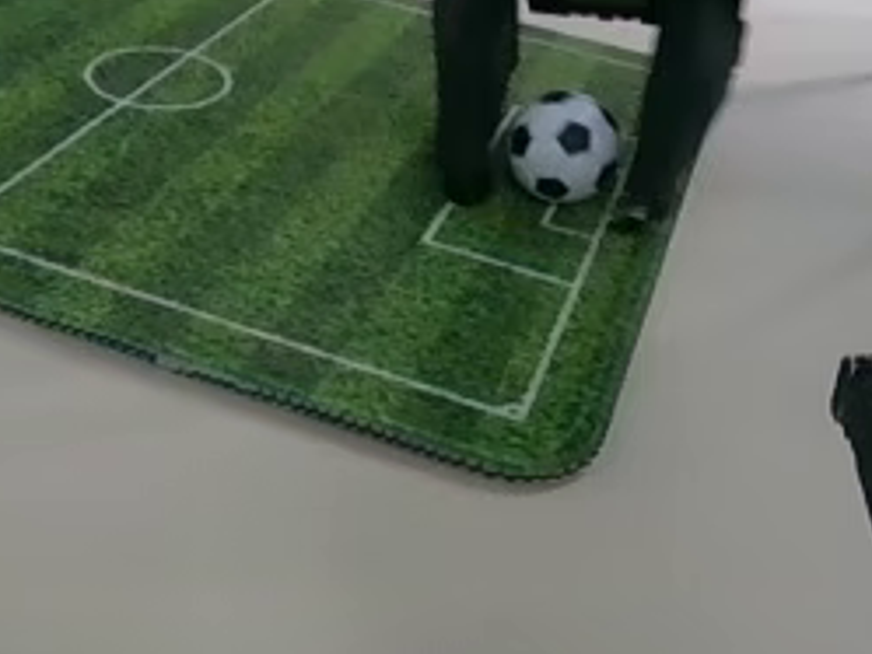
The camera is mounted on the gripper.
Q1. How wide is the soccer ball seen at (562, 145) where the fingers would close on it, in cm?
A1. The true width of the soccer ball seen at (562, 145) is 2.2 cm.

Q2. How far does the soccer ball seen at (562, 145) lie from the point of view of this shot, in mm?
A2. The soccer ball seen at (562, 145) sits 285 mm from the camera.

